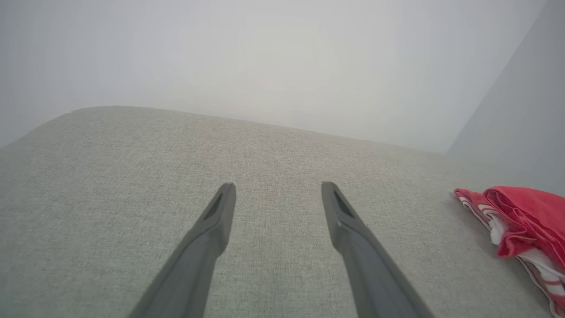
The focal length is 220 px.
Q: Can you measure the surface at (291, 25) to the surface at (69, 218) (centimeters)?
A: It comes to 51.5 cm.
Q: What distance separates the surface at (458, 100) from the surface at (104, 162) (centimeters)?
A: They're about 83.9 cm apart.
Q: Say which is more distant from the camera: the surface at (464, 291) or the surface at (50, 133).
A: The surface at (50, 133) is more distant.
